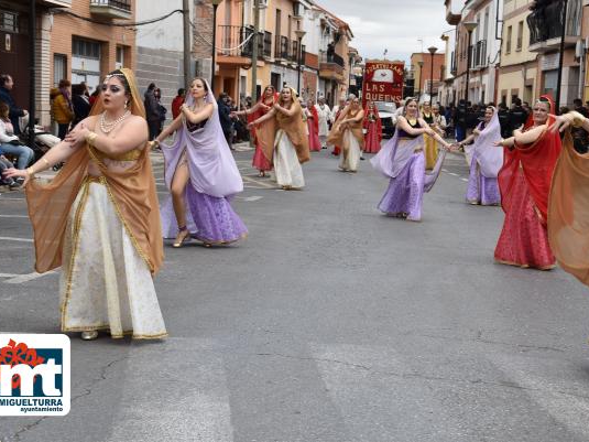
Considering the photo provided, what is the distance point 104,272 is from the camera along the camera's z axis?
19.4 feet

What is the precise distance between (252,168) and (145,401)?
1829 cm

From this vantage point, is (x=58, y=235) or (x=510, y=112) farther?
(x=510, y=112)

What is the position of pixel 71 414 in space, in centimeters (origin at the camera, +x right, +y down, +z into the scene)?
(-104, 91, 444)

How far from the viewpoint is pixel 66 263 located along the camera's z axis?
5.98 metres

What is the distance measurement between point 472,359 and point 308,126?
25.3 meters

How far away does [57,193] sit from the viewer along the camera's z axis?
607 cm

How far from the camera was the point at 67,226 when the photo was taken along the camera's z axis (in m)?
6.01

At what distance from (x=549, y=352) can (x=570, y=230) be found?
0.86 m

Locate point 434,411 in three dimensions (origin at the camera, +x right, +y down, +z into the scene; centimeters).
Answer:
(69, 94, 469)

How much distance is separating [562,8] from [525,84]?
7.92 metres

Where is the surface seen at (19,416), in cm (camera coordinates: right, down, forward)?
(-127, 90, 439)

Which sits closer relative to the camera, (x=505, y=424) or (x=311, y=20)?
(x=505, y=424)

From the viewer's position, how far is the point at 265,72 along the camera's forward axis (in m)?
54.8

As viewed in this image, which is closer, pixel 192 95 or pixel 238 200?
pixel 192 95

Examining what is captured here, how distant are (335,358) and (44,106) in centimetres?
2155

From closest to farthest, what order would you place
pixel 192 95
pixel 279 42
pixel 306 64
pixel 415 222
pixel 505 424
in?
pixel 505 424
pixel 192 95
pixel 415 222
pixel 279 42
pixel 306 64

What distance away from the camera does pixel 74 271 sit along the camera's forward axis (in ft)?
19.3

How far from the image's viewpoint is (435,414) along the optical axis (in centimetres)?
464

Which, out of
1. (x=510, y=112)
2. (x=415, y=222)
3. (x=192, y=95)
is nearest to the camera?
(x=192, y=95)

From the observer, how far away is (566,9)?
32.0 m

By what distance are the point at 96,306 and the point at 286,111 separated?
11808 millimetres

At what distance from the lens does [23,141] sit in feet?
60.5
